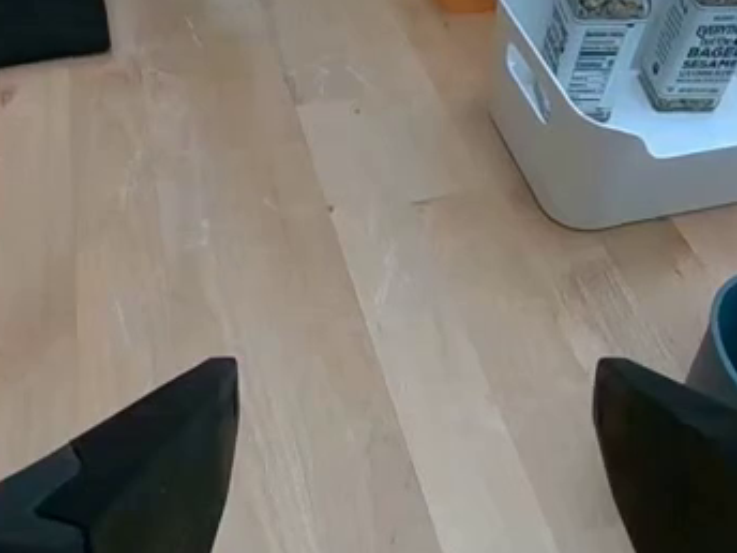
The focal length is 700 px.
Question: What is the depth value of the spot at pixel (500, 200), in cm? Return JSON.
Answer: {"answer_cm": 40.1}

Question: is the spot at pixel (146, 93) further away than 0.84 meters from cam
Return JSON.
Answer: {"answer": false}

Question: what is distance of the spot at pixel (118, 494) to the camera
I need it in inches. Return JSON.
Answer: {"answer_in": 2.6}

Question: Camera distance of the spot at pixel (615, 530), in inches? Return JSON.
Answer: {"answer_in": 11.5}

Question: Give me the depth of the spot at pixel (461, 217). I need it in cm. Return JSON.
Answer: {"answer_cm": 39.4}

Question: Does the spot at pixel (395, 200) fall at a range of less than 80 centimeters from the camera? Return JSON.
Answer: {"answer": true}

